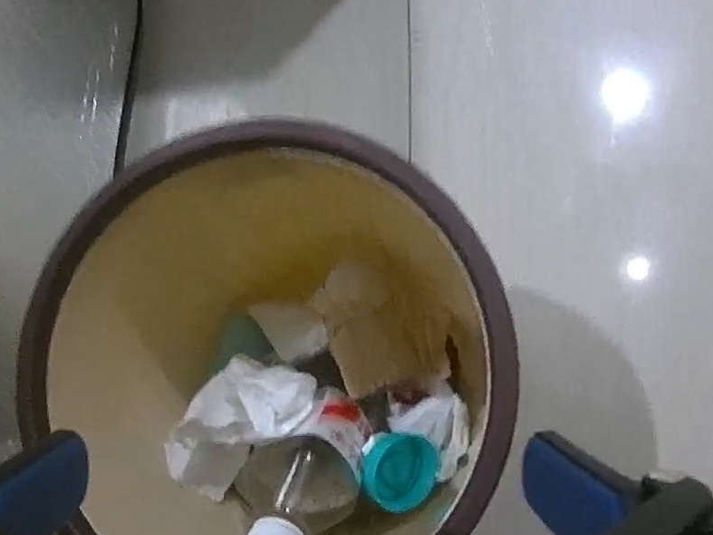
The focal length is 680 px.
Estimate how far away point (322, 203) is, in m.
0.36
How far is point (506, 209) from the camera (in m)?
0.54
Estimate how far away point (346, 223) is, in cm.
37.1
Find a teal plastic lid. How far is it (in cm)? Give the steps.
Location: (399, 466)
Edge pixels: (395, 513), (403, 433)
Size in the image = sqrt((403 - 395)**2 + (513 - 433)**2) = 80 px
True size ~ 5.0 cm
Distance from the camera = focal length * true size / size in the image = 680 * 5.0 / 80 = 42.5 cm
